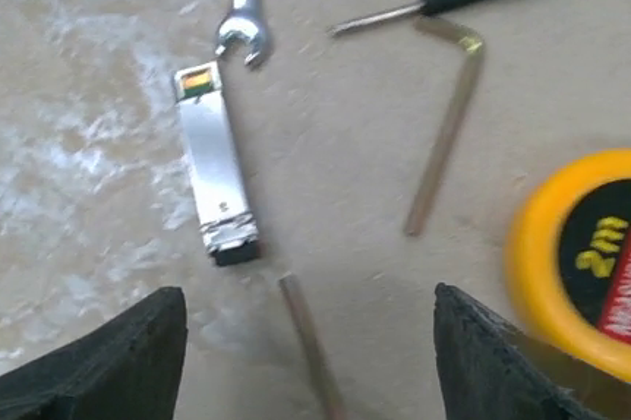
Relative to my fingers, the small spanner is on my left.
